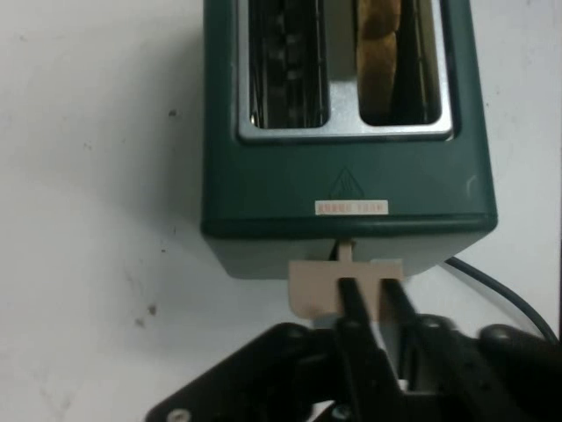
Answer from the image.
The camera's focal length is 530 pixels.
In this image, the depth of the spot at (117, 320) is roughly 15 inches.
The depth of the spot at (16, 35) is 17 inches.
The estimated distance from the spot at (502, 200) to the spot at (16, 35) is 16 inches.
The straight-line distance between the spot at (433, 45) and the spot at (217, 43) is 4 inches.
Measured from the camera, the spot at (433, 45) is 10 inches away.
